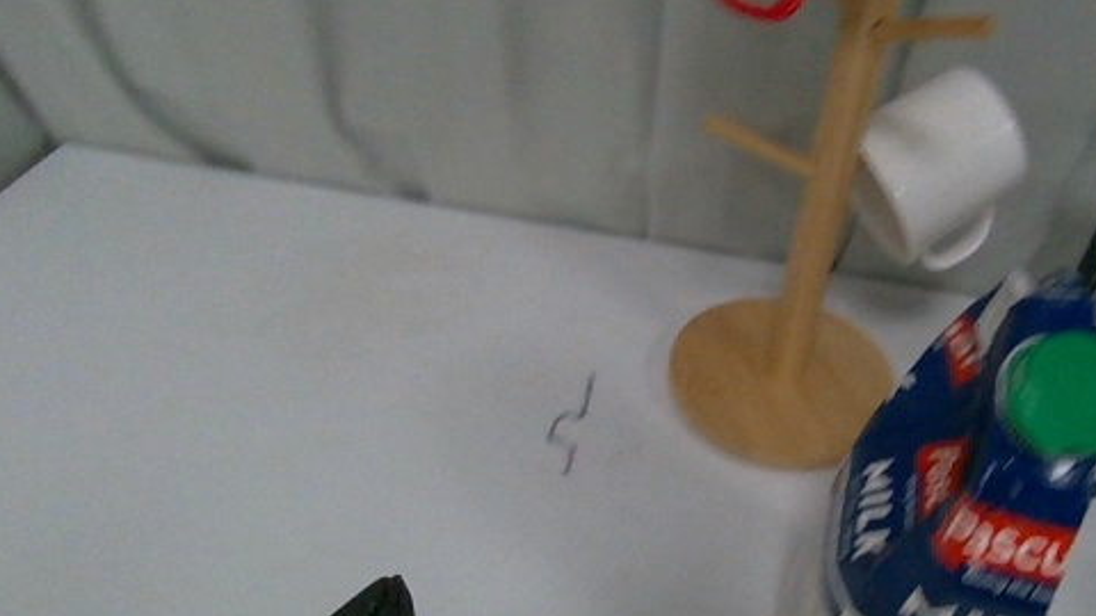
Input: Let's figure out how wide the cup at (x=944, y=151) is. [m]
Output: The cup at (x=944, y=151): about 0.088 m.
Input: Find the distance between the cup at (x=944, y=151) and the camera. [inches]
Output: Looks like 15.8 in.
